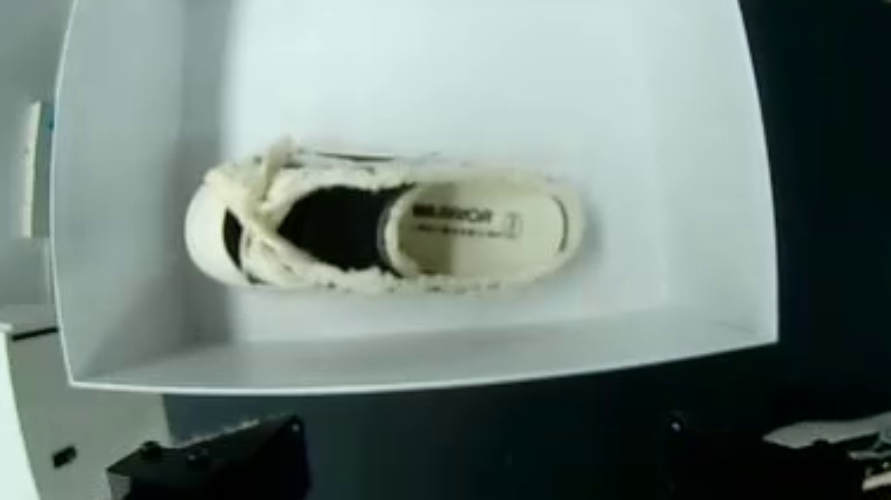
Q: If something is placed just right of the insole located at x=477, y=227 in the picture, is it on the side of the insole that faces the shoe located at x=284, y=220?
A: No.
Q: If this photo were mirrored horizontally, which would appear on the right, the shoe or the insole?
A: The shoe.
